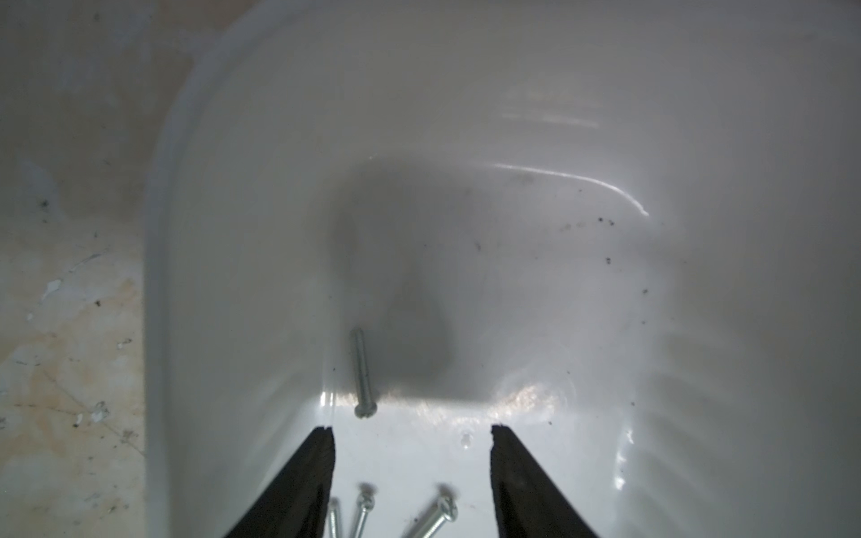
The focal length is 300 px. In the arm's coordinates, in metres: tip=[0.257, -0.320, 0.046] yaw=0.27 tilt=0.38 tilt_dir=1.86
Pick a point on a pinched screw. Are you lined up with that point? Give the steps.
Pinched screw: at (366, 408)
Where the gripper would land: (419, 390)
Gap right in the picture ~ -0.023 m
Gap up in the picture ~ -0.007 m
Picture right, in the arm's axes = (cos(yaw), sin(yaw)) = (cos(0.27), sin(0.27)) = (0.964, 0.267)
Picture up, in the arm's axes = (-sin(yaw), cos(yaw)) = (-0.267, 0.964)
Move = gap right * picture right + gap up * picture up = -0.023 * (0.964, 0.267) + (-0.007) * (-0.267, 0.964) = (-0.020, -0.013) m
Target = tip + move = (0.257, -0.320) + (-0.020, -0.013) = (0.237, -0.333) m
Distance to move = sqrt((-0.020)**2 + (-0.013)**2) = 0.024 m
Lined up (within 0.02 m)? 0.024 >= 0.02, so no
